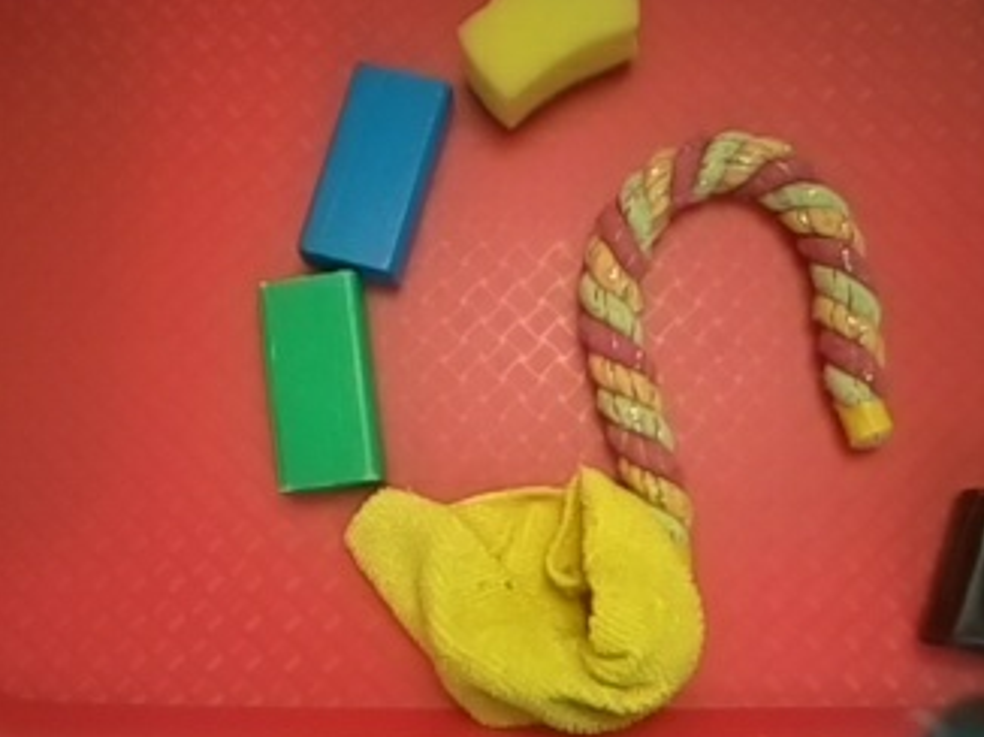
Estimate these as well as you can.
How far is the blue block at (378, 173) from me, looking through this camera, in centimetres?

27.9 cm

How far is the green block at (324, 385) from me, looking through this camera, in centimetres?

27.2 cm

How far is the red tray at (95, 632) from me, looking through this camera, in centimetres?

27.8 cm

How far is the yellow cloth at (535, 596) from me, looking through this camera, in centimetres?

26.9 cm

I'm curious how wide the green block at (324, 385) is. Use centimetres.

3.0 cm

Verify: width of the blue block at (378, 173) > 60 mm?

no

